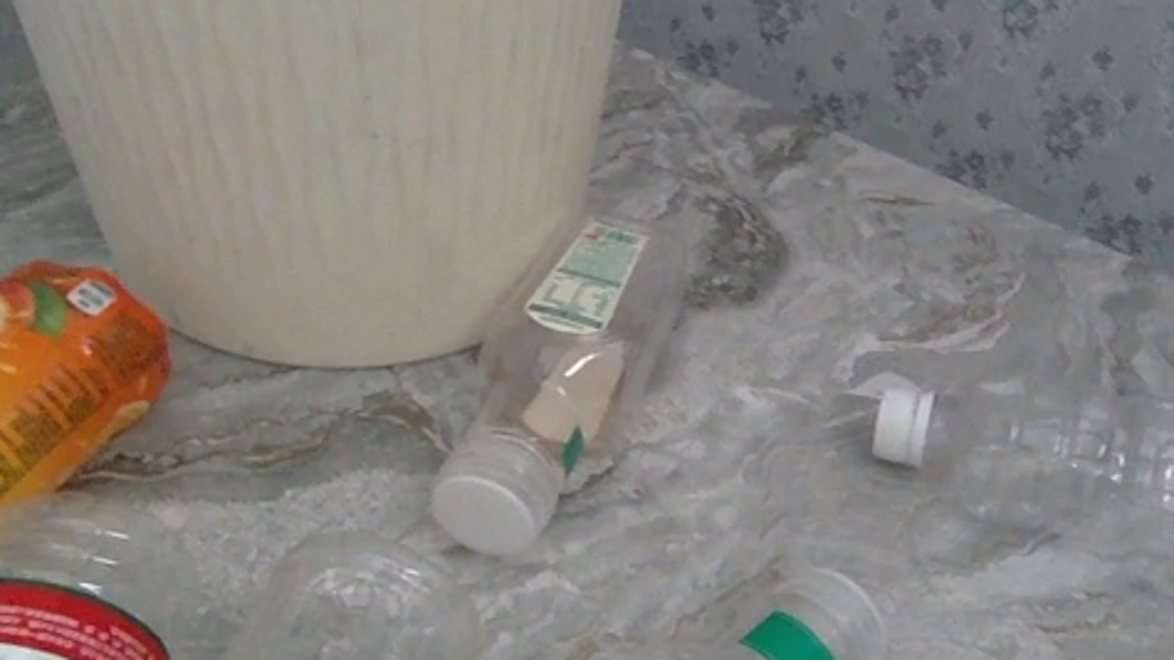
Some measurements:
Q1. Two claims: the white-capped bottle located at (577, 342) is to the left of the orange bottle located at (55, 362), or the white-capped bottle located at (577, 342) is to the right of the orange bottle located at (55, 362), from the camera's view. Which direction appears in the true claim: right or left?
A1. right

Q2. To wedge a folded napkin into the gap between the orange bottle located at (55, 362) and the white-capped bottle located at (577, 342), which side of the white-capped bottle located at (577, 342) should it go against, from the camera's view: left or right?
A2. left

